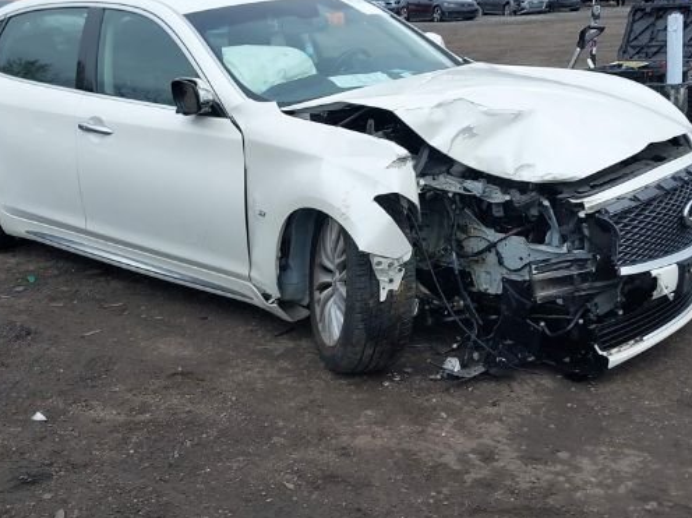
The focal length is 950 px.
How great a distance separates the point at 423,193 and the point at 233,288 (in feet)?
3.52

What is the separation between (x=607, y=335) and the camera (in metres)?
3.94

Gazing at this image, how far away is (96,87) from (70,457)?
88.5 inches

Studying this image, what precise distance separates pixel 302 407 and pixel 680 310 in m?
1.74

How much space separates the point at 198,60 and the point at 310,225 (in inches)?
42.7

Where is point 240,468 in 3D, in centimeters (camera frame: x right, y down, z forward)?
(-39, 77, 358)

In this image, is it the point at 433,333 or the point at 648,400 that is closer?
the point at 648,400

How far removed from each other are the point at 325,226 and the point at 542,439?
1298 mm

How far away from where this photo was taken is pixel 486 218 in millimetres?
4120

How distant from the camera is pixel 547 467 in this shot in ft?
11.4

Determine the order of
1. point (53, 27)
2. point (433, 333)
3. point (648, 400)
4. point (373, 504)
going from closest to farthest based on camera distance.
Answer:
point (373, 504)
point (648, 400)
point (433, 333)
point (53, 27)

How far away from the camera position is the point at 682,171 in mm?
4283

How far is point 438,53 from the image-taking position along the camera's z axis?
5.48m

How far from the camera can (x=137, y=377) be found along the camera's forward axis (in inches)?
172

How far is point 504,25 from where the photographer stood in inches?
1191

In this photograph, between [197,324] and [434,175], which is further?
[197,324]

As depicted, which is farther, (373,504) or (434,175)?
(434,175)

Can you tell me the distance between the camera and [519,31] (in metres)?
26.4

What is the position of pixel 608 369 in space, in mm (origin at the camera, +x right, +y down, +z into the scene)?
(1092, 454, 3976)

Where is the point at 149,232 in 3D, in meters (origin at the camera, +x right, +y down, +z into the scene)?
(-1.01, -0.14, 4.90)

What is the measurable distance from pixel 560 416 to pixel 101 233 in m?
2.69

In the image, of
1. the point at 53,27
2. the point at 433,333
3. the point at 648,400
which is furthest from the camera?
the point at 53,27

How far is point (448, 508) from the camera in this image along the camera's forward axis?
10.7 ft
